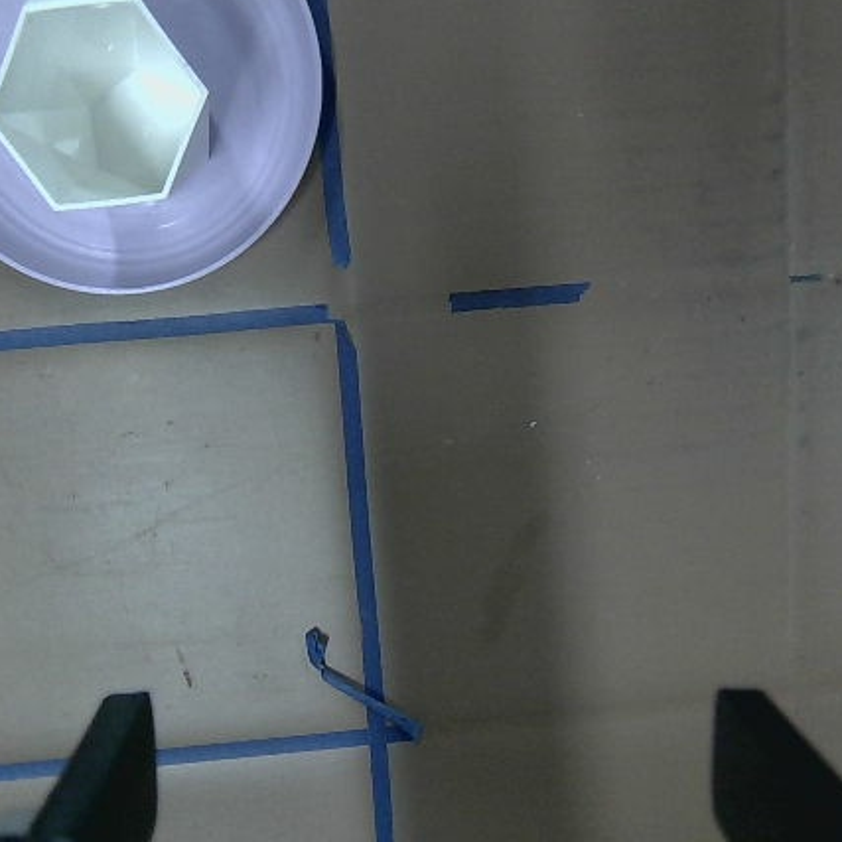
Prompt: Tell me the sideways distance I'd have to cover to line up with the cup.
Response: Should be 146 millimetres left.

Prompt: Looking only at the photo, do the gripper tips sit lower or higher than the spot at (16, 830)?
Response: The gripper tips are higher in the photo.

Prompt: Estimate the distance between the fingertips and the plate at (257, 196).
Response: 336 millimetres from the fingertips.

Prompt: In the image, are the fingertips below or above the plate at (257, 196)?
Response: In the image, the fingertips are below the plate at (257, 196).

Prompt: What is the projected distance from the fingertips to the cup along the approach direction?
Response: Close to 306 millimetres.

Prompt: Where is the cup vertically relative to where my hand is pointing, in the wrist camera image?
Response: Around 158 millimetres up, I think.

